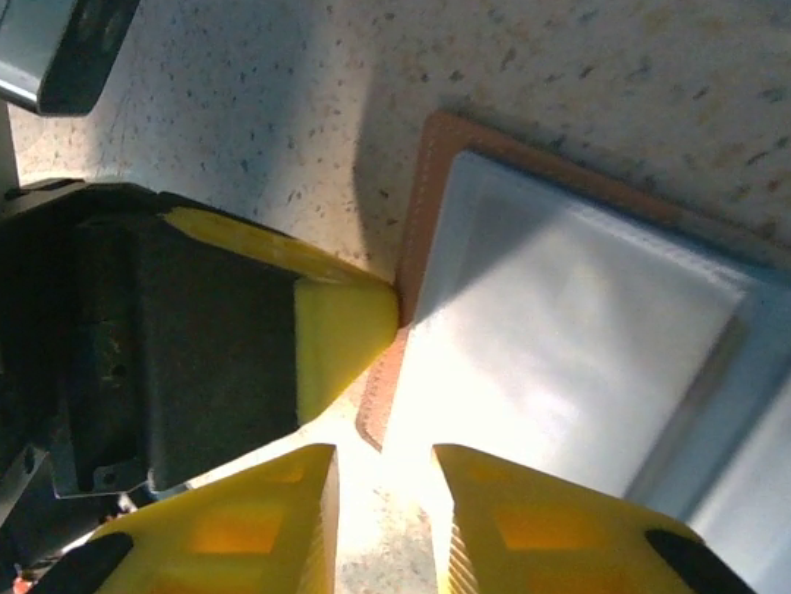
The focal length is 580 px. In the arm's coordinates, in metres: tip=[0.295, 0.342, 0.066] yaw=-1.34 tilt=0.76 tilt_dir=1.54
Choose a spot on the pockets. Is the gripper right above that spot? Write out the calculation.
Pockets: at (564, 342)
Spot straight below the gripper: (520, 378)
Error right in the image ≈ 0.009 m
Error up in the image ≈ 0.012 m
Image right, in the arm's axes = (cos(yaw), sin(yaw)) = (cos(-1.34), sin(-1.34)) = (0.229, -0.973)
Image up, in the arm's axes = (-sin(yaw), cos(yaw)) = (0.973, 0.229)
Move = error right * image right + error up * image up = 0.009 * (0.229, -0.973) + 0.012 * (0.973, 0.229) = (0.014, -0.006) m
Target = tip + move = (0.295, 0.342) + (0.014, -0.006) = (0.309, 0.336) m
Length of the move = sqrt(0.014^2 + (-0.006)^2) = 0.015 m
Lined up (within 0.02 m)? 0.015 < 0.02, so yes
